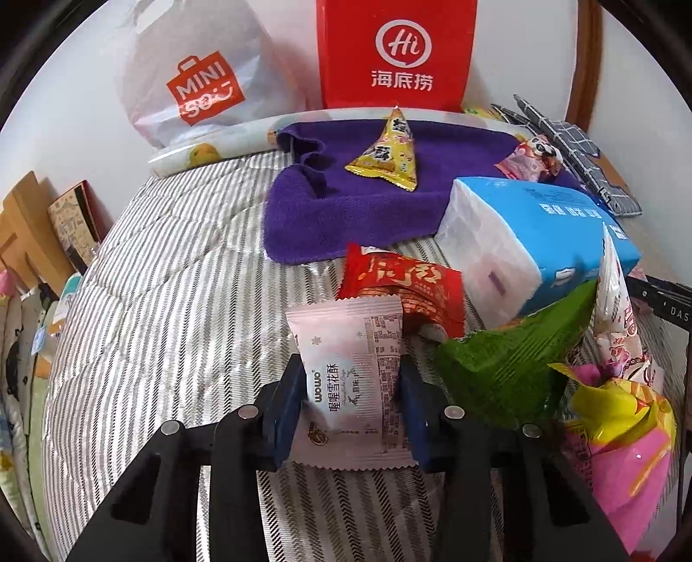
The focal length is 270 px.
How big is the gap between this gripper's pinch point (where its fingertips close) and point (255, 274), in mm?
85

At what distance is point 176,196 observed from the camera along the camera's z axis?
24.3 centimetres

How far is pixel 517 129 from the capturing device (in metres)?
0.336

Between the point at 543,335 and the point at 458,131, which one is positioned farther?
the point at 458,131

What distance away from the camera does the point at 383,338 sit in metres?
0.101

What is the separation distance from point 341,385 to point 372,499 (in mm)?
52

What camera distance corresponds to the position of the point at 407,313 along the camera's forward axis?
0.121 metres

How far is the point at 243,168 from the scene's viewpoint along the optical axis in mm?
274

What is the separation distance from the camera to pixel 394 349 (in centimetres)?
10.1

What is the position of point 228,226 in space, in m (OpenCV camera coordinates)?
(-0.103, -0.057, 0.201)

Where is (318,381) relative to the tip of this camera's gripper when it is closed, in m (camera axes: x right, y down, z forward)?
(-0.013, 0.000, -0.030)

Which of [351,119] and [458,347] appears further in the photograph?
[351,119]

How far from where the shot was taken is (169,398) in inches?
4.30

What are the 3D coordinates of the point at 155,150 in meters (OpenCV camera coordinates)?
(-0.294, -0.216, 0.273)

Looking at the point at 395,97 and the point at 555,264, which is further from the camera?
the point at 395,97

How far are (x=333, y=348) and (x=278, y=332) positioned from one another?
4.9cm

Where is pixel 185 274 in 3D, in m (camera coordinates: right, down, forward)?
(-0.120, -0.014, 0.165)

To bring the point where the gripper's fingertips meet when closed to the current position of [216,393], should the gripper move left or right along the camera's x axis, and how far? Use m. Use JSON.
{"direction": "left", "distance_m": 0.068}

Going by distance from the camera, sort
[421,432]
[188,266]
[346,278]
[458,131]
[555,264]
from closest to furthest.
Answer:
[421,432] → [555,264] → [346,278] → [188,266] → [458,131]

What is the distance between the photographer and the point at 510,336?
0.294ft

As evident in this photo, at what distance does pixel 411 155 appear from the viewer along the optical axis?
0.722 ft

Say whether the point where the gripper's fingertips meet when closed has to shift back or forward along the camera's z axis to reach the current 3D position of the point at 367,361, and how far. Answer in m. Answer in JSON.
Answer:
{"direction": "back", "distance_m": 0.030}

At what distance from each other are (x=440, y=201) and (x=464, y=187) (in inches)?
1.02

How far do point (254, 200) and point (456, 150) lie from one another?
10.50 inches

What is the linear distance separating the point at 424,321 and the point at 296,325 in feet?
0.202

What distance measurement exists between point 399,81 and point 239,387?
42.5 centimetres

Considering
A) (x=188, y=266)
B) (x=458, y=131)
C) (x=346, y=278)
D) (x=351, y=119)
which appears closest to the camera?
(x=346, y=278)
